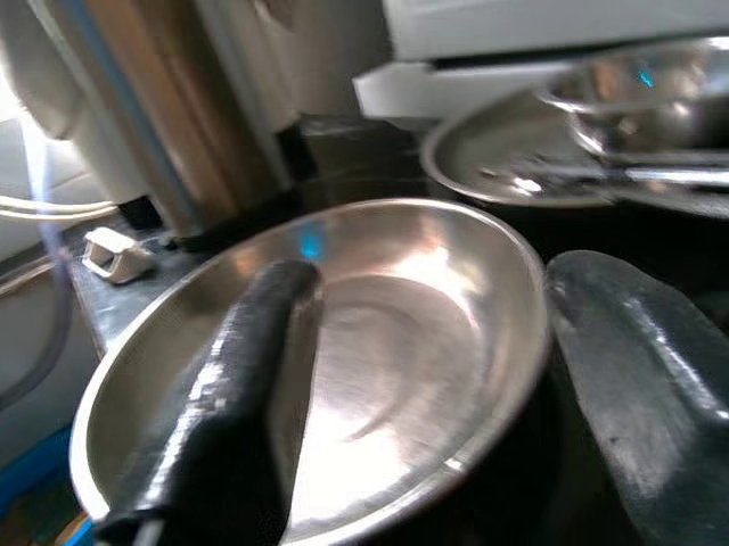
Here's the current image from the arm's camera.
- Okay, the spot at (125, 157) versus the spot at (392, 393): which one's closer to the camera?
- The spot at (392, 393) is nearer the lens.
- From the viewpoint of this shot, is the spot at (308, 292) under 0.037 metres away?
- no
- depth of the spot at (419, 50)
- About 0.456 metres.
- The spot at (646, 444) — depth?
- Approximately 0.065 metres.
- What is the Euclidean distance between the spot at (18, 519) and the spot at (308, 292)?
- I get 0.530 metres.
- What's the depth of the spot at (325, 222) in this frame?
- It's 0.236 metres away.
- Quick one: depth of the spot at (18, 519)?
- It's 0.432 metres away.
